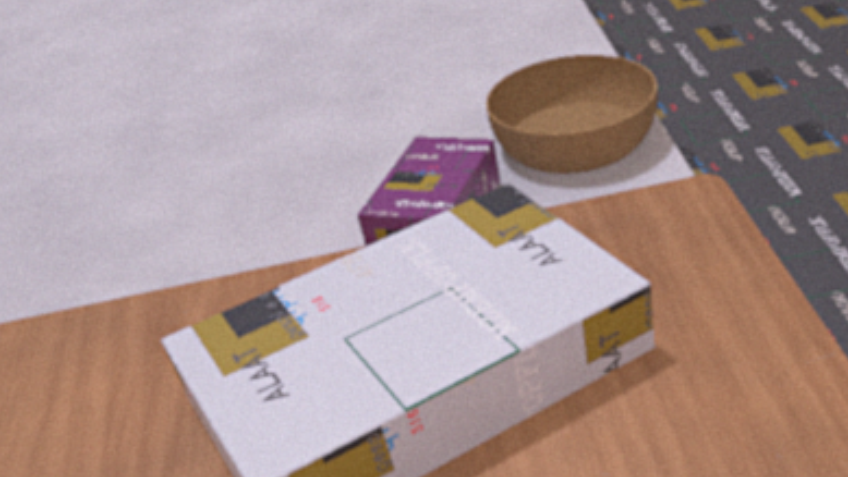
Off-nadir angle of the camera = 57°
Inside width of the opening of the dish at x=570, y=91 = 9 cm
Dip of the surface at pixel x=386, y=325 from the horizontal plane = 0°
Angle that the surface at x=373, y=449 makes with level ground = 90°
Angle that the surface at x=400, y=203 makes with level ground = 0°
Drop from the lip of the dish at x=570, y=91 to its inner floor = 3 cm
